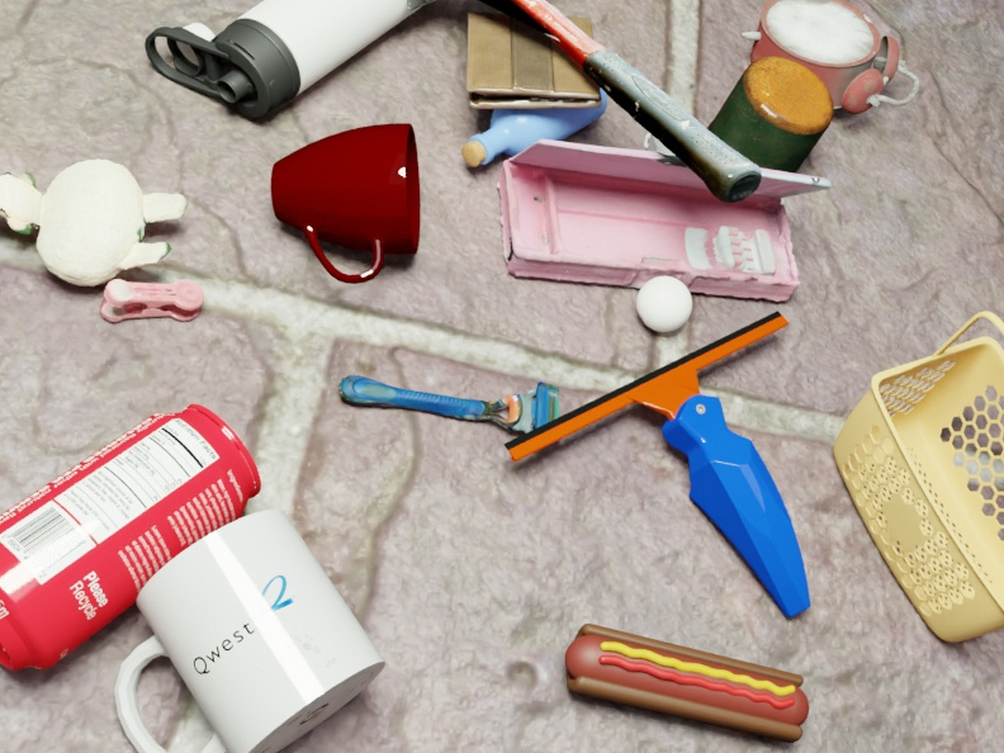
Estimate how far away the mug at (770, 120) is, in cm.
97.0
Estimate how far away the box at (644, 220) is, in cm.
85.2
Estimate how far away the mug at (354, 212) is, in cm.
76.2
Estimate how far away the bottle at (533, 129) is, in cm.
88.3
